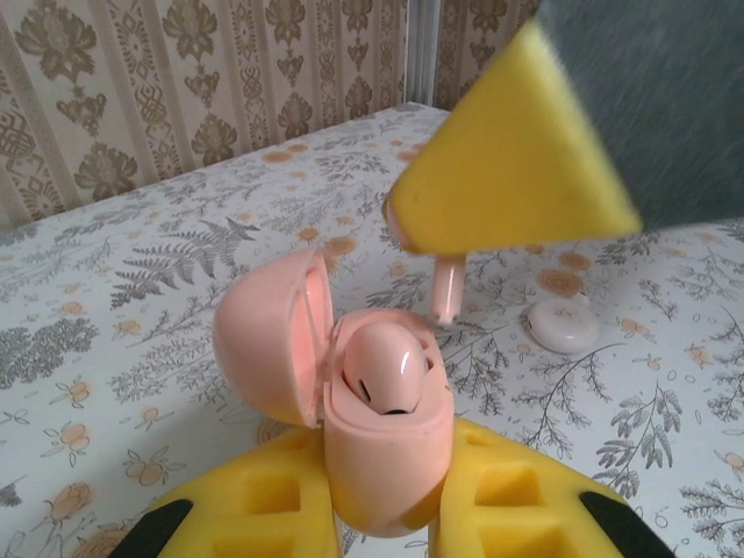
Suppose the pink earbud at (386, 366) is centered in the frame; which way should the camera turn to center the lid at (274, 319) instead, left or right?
left
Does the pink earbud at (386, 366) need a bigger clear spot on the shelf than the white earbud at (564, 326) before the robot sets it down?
no
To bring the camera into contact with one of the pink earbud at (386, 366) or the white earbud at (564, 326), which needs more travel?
the white earbud
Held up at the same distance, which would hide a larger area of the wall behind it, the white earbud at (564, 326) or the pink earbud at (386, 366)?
the white earbud
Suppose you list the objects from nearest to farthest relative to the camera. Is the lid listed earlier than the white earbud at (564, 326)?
yes
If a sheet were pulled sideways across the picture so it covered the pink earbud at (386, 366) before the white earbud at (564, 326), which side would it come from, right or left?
left
